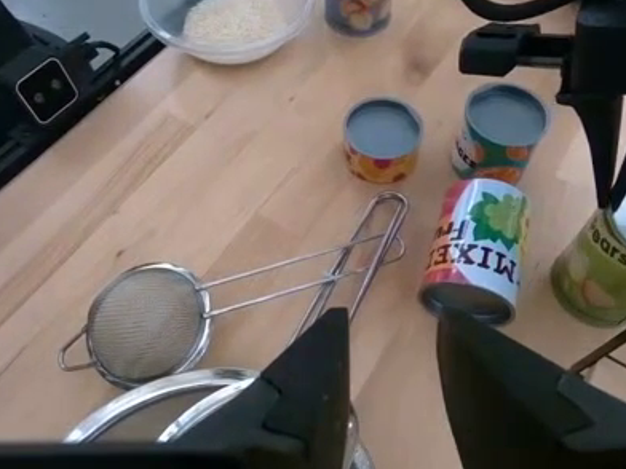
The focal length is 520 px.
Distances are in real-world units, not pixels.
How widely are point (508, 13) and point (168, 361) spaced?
28.5 cm

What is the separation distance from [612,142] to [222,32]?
366mm

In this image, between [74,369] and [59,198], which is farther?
[59,198]

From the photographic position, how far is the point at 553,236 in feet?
1.288

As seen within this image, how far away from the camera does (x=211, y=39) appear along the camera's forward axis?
497 millimetres

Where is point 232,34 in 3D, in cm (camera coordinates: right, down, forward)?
(-7.5, -18.9, 49.8)

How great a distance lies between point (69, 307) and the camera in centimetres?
37.8

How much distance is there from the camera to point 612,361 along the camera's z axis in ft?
1.009

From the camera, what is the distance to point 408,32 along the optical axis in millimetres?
515

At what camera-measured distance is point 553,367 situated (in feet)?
0.242

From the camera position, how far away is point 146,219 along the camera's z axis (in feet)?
1.355

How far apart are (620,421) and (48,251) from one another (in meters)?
0.417

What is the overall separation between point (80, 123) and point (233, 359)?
0.260 meters

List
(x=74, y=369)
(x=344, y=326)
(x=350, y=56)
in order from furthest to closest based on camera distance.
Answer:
(x=350, y=56) → (x=74, y=369) → (x=344, y=326)

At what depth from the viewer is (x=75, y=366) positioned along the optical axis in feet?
1.162

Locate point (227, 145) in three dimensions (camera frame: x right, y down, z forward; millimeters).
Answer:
(-72, -75, 448)

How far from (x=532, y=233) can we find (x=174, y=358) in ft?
0.913

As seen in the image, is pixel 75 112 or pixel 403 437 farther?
pixel 75 112

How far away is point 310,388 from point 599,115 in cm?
25.9

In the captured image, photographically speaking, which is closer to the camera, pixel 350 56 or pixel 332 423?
pixel 332 423

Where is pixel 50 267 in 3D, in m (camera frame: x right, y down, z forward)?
(-0.194, 0.025, 0.395)

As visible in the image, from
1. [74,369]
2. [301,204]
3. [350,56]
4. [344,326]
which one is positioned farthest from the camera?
[350,56]

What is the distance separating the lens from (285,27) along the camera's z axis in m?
0.503
